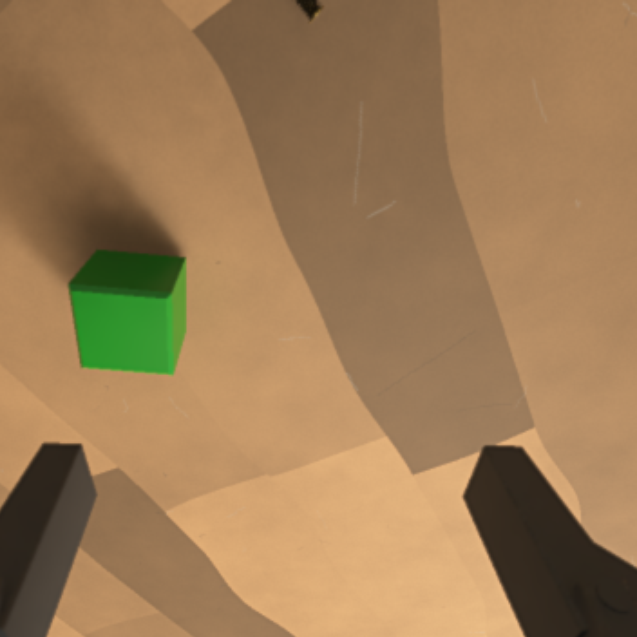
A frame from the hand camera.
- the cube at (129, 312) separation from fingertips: 2.4 in
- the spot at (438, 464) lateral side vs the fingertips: right
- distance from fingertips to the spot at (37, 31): 4.9 in
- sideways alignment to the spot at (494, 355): right 3.2 in
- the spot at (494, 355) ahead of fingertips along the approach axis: 2.7 in
